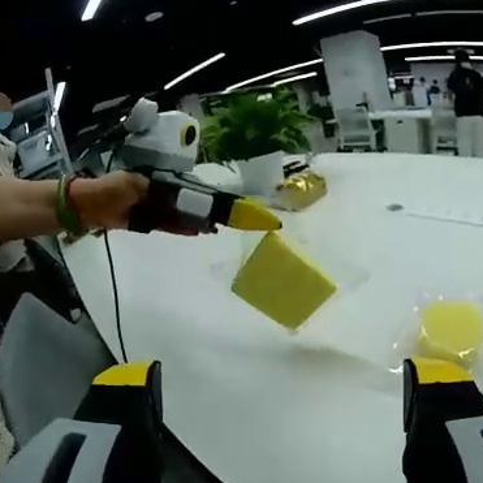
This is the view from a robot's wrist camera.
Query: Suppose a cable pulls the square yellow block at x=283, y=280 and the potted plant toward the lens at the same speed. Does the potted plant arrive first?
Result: no
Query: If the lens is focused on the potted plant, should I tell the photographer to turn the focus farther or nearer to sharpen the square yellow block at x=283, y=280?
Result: nearer
